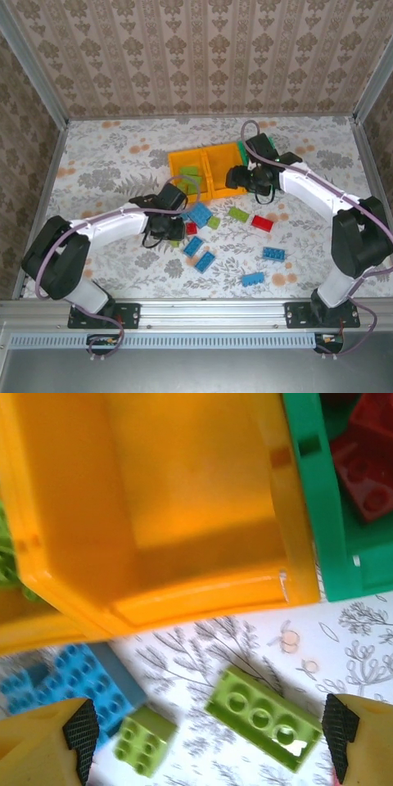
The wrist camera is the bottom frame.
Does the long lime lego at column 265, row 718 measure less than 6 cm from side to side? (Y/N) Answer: Y.
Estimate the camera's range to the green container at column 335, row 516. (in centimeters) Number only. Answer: 10.9
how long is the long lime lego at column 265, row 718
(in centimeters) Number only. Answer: 6.3
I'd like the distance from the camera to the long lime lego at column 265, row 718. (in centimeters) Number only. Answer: 18.8
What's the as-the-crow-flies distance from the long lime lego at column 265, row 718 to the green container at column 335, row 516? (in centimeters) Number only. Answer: 12.9
